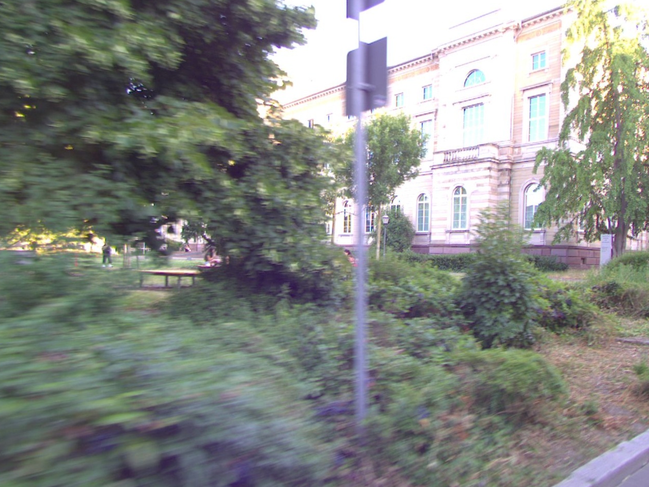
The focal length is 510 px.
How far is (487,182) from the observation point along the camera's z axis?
3780 centimetres

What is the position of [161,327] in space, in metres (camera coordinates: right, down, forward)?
(-1.56, 0.77, 4.90)

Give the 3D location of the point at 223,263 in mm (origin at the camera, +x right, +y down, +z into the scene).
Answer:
(-1348, 253, 6876)

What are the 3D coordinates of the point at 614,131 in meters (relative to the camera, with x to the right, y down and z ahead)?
(15.74, -5.84, 27.62)

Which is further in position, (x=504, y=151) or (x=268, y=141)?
(x=504, y=151)

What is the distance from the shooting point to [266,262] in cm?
597

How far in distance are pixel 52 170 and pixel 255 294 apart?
8.52 feet

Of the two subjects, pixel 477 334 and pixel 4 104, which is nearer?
pixel 4 104

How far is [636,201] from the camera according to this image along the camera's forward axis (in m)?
26.6

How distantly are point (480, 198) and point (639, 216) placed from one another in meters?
11.9

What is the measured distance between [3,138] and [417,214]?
42271 millimetres

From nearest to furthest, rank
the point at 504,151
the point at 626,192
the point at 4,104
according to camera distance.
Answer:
1. the point at 4,104
2. the point at 626,192
3. the point at 504,151

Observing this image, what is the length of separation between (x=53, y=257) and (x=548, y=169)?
3046 centimetres

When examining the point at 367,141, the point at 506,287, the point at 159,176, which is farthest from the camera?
the point at 506,287

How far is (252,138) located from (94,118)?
2.21 meters

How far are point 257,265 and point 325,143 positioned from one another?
1.94 metres

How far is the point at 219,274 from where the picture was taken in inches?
259

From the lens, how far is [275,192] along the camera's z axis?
6078 mm

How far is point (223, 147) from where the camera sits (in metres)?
5.97

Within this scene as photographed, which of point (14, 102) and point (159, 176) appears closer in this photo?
point (14, 102)

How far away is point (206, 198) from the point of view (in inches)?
233

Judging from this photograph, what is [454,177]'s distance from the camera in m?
40.0

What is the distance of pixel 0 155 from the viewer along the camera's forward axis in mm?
4540
